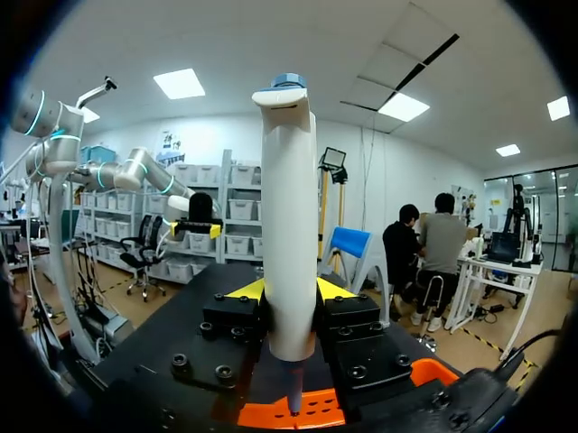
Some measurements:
<question>How far away from the viewer does the spot at pixel 359,163 sit, in centimetres?</question>
<answer>289 centimeters</answer>
<question>Going by depth from the camera, is the spot at pixel 258,157 the nearer one relative to the spot at pixel 442,163? (Y/N)</question>
<answer>Y</answer>
<question>Tell me which of the spot at pixel 203,110 and the spot at pixel 156,341 is more distant from the lens.</question>
<answer>the spot at pixel 203,110</answer>
<question>depth check: the spot at pixel 417,268 vs the spot at pixel 420,221, which is farther</question>
<answer>the spot at pixel 420,221</answer>
